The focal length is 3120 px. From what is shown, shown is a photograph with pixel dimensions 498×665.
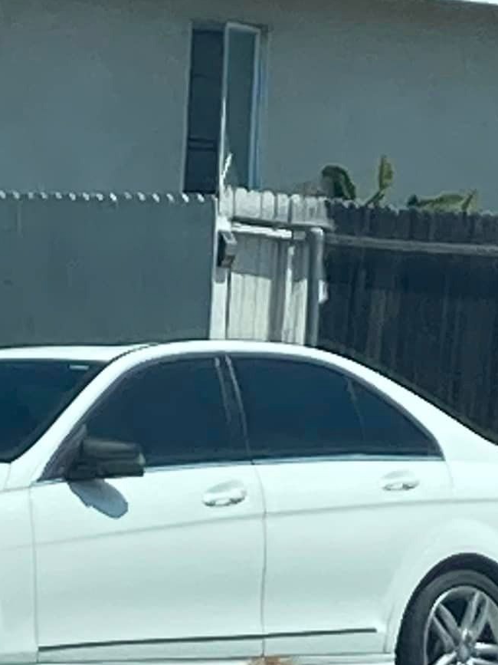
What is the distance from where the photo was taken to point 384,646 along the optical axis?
42.8 ft

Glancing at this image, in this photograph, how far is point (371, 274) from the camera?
700 inches

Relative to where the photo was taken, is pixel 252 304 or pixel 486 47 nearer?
pixel 252 304

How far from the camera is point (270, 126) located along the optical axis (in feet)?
72.1

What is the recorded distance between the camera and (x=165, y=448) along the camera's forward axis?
1273 cm

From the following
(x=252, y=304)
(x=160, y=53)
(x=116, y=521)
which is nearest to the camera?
(x=116, y=521)

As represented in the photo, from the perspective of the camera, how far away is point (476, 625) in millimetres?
13320

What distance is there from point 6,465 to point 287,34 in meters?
10.2

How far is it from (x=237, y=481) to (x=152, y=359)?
2.07 ft

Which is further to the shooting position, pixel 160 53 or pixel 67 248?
pixel 160 53

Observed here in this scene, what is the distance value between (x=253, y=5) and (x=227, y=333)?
5401mm

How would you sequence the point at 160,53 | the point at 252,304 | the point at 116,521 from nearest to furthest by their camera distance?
1. the point at 116,521
2. the point at 252,304
3. the point at 160,53

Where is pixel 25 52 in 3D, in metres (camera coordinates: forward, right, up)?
(20.87, -1.50, 1.87)

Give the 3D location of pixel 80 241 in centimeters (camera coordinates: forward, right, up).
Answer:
(1737, -94, 50)

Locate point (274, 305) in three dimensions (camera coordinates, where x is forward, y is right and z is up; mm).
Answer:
(17281, 142, 149)

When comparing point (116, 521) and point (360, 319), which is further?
point (360, 319)

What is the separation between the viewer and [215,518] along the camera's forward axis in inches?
496

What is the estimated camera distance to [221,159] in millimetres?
21638

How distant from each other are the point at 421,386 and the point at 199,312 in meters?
1.74

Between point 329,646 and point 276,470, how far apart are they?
758mm

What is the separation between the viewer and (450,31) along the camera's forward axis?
74.8ft

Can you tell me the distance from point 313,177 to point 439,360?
14.3ft

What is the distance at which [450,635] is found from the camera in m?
13.3
